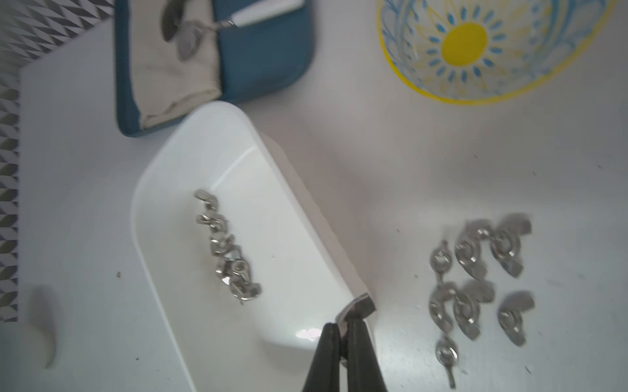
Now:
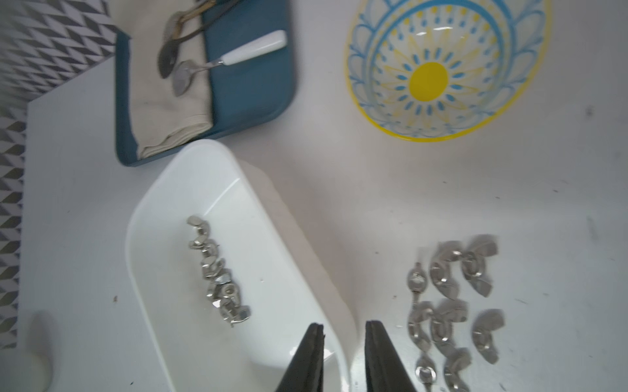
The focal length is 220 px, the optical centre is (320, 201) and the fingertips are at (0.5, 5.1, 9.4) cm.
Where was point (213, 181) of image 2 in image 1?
[224, 150]
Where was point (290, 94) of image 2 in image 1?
[308, 58]
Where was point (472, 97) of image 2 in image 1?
[514, 61]
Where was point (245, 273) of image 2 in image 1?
[256, 250]
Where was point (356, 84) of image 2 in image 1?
[389, 41]
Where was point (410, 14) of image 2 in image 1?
out of view
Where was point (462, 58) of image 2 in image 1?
[505, 18]
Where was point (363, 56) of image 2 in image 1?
[396, 10]
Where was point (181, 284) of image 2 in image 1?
[190, 259]
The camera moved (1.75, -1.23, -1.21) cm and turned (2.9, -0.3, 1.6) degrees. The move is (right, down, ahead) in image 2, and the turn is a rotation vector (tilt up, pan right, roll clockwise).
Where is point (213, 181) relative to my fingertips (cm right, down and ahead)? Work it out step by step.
Same point in image 1: (224, 150)
Lens distortion: small, but non-square pixels can throw off triangulation
Depth: about 24.7 cm
Right of the camera = (x - centre x) * depth / focal length = (213 - 320) * 24.7 / 220 = -12.0 cm
Down from the camera = (y - centre y) * depth / focal length = (181 - 201) * 24.7 / 220 = -2.2 cm
Offset = (right, down, depth) - fingertips = (-12.0, -2.2, 24.7) - (0.5, 5.1, 9.4) = (-12.5, -7.3, 15.3) cm
Between the fingers? no
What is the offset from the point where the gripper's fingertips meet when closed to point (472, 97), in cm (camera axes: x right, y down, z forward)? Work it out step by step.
Same point in image 1: (514, 61)
Lens distortion: small
Corrected for the turn = (514, 61) rotated by (-2.9, 0.3, -1.6) degrees = (506, 70)
Parallax in x = 506 - 472 = 34 px
Pixels from centre = 506 - 320 = 186 px
Depth = (focal length * move right - pixels from centre * move ahead) / parallax = (220 * 1.75 - 186 * (-1.21)) / 34 = (385 - (-225.06)) / 34 = 610.06 / 34 = 17.9 cm
Right of the camera: about 12.3 cm
Down from the camera: about -7.9 cm
Offset = (right, down, depth) - fingertips = (12.3, -7.9, 17.9) - (0.5, 5.1, 9.4) = (11.8, -13.0, 8.5) cm
Between the fingers? no
